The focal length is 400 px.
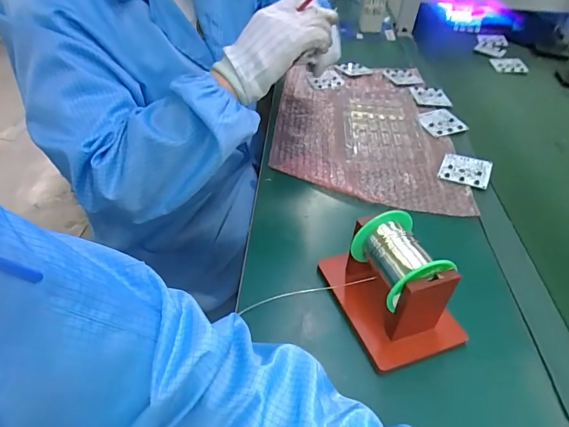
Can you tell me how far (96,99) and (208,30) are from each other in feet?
0.86

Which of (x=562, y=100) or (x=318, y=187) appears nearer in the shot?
(x=318, y=187)

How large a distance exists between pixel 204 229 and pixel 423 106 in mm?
473

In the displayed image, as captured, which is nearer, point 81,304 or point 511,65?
point 81,304

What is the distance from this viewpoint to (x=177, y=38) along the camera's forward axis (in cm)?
55.4

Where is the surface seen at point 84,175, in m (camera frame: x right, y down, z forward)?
(-0.224, -0.043, 0.430)

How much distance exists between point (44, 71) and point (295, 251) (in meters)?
0.43

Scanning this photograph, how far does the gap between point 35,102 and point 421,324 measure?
19.03 inches

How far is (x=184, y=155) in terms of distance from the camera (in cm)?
43.5

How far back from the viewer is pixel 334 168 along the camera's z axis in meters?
0.60

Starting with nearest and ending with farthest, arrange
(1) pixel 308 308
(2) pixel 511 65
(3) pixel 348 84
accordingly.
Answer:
(1) pixel 308 308 < (3) pixel 348 84 < (2) pixel 511 65

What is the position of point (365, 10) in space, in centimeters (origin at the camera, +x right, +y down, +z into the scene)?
(21.2, -53.2, 105.5)

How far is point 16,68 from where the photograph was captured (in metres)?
0.44

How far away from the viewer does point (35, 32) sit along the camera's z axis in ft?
1.36

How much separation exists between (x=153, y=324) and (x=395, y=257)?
219 mm

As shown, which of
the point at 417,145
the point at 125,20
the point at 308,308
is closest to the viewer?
the point at 308,308

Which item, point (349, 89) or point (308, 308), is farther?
point (349, 89)

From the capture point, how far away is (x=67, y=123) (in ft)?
1.44

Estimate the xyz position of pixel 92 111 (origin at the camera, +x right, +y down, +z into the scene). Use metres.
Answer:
(-0.220, -0.117, 0.440)

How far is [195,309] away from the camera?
312 mm

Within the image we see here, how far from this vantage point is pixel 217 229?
712mm

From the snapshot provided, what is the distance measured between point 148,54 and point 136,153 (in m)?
0.17

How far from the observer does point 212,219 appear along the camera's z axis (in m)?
0.71
